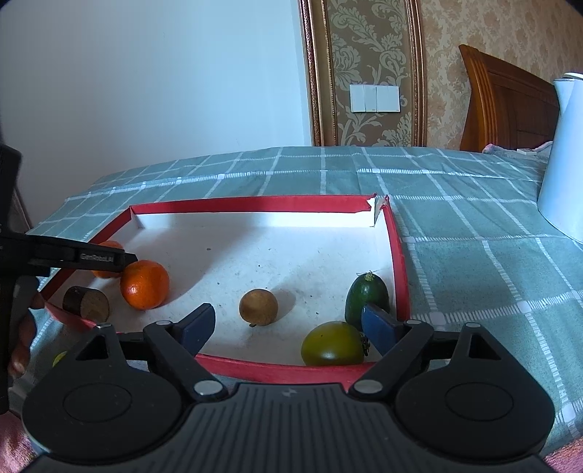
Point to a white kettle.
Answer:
(564, 164)

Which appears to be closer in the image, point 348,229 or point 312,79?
point 348,229

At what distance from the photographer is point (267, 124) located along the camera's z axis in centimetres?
83.2

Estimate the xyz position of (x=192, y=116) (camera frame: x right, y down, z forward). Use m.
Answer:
(-0.316, -0.409, 0.782)

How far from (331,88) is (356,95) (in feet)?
0.288

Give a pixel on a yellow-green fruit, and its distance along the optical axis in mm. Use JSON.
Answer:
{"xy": [332, 344], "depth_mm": 138}

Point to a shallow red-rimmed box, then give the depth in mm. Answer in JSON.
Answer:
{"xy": [254, 203], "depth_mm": 296}

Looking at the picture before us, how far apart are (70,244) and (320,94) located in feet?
2.476

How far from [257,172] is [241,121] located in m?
0.453

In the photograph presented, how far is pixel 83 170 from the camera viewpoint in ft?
2.572

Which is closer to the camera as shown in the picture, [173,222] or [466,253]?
[466,253]

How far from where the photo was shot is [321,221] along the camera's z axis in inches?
11.34

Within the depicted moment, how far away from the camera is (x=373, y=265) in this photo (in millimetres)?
230

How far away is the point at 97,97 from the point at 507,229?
1125 millimetres

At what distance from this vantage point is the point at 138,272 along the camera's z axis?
7.78 inches

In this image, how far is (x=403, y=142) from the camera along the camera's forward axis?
83.4cm

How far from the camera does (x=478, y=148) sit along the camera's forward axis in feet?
2.633

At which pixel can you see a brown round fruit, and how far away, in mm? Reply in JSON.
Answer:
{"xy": [257, 307], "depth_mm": 179}

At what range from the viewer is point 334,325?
14.8 centimetres

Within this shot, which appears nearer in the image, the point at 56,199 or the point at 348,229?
the point at 348,229

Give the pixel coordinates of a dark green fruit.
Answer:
(366, 296)

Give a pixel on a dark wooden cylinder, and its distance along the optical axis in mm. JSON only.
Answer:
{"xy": [85, 303], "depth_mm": 175}

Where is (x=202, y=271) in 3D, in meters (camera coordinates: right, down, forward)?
(-0.081, 0.028, 0.248)
